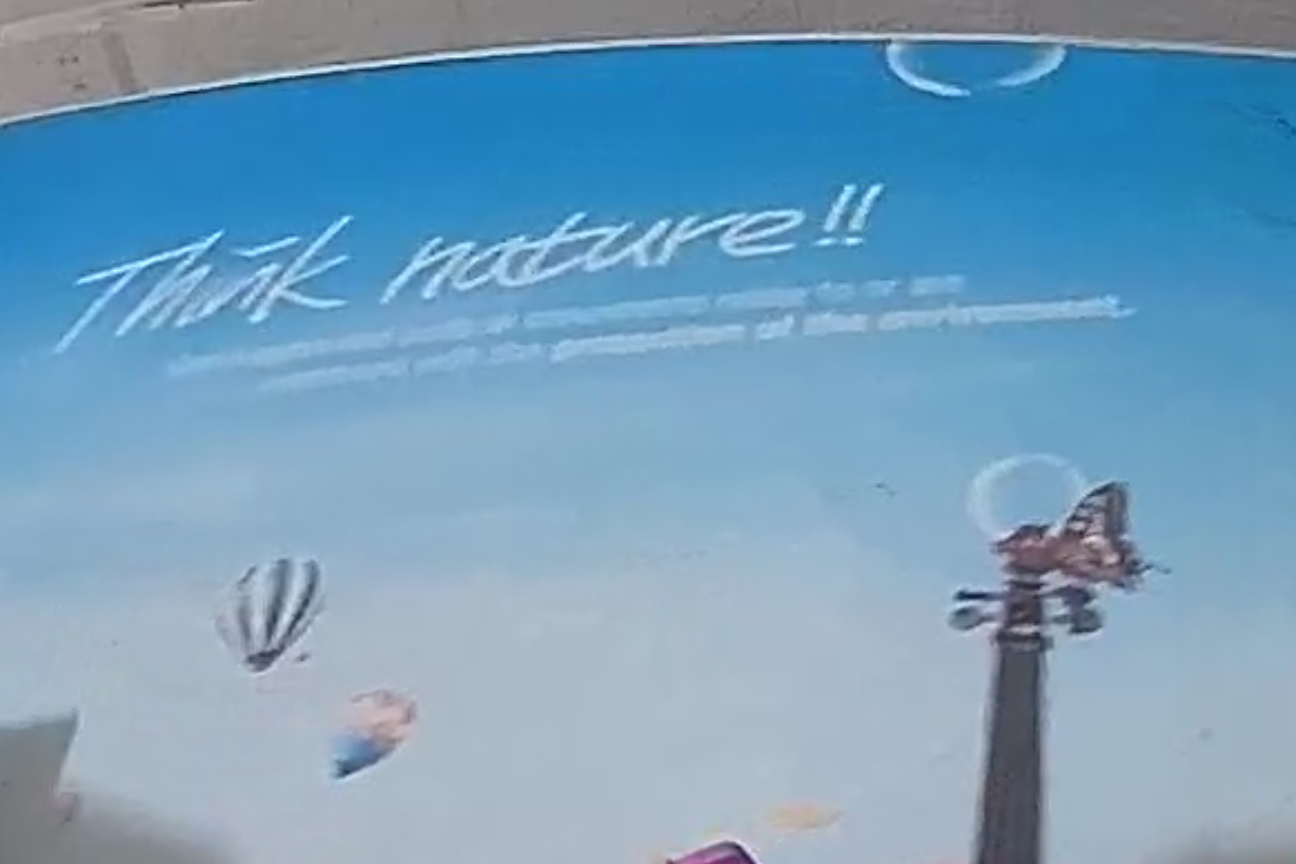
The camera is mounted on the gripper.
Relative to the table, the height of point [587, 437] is 0.0 cm.
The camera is 13.4 cm above the table.
